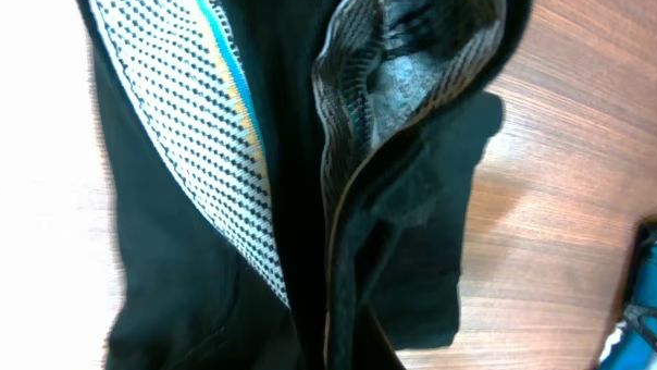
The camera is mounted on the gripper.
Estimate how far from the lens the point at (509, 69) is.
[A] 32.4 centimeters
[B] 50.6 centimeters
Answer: [A]
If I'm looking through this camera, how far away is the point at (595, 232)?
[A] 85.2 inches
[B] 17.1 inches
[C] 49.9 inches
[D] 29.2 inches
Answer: [B]
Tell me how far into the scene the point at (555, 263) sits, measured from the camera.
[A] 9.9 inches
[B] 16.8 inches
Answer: [B]
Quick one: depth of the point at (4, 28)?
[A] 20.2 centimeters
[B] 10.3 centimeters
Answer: [A]
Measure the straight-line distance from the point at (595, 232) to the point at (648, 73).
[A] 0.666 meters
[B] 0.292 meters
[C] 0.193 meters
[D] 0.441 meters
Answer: [C]
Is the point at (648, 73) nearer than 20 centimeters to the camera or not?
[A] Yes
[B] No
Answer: [B]
